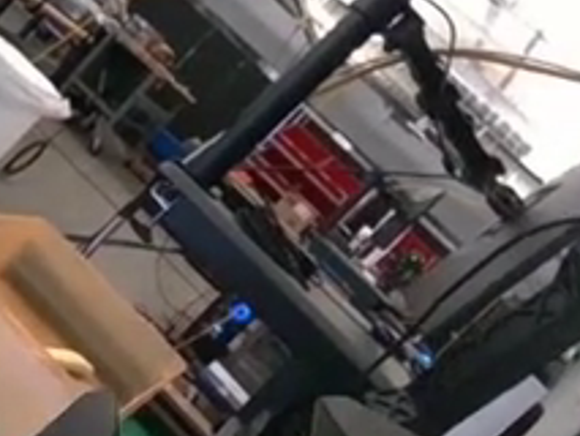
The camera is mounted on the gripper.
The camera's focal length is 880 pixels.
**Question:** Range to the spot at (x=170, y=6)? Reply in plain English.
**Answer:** It's 517cm away.

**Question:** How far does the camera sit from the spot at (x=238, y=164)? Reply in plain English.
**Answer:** It's roughly 131cm from the lens.

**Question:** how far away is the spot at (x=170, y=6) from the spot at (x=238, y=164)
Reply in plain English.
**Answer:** Just about 408cm.

